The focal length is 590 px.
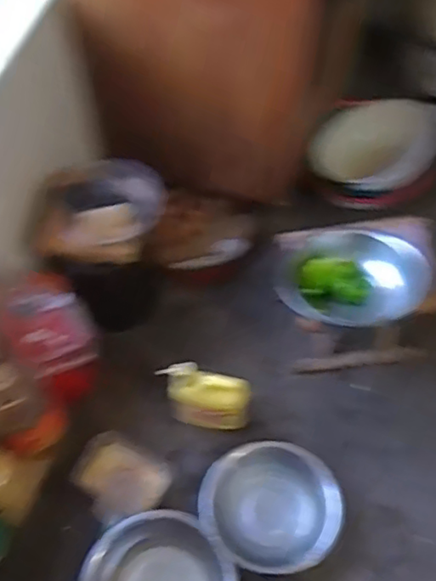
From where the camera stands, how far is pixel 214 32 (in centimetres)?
131.1

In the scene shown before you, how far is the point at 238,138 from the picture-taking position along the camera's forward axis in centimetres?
143.2

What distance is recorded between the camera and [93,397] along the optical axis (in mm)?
1295

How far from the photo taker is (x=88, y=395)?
50.79 inches

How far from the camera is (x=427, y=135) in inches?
61.24

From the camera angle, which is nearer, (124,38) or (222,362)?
(124,38)

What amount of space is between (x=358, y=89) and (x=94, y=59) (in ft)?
2.543

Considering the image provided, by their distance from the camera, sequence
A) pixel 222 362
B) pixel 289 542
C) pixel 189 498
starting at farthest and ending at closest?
1. pixel 222 362
2. pixel 189 498
3. pixel 289 542

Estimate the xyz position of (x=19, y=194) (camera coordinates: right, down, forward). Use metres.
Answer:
(-0.360, -0.168, 1.114)

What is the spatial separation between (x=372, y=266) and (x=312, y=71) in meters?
0.455

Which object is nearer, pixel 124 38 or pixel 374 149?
pixel 124 38

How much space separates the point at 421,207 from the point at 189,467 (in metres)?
0.882

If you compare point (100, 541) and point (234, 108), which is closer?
point (100, 541)

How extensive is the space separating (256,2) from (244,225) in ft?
1.538

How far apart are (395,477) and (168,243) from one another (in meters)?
0.775

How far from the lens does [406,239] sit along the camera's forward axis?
1270 mm

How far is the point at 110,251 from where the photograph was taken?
1.208m

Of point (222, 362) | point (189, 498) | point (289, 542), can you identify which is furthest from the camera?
point (222, 362)

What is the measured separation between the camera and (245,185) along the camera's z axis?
4.874 ft

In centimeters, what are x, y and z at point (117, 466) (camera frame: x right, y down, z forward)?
(-22.5, 39.4, 127.5)

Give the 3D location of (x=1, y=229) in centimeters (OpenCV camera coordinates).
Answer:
(-38.7, -10.3, 108.4)

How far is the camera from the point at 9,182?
1.078m

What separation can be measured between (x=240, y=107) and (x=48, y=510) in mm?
974
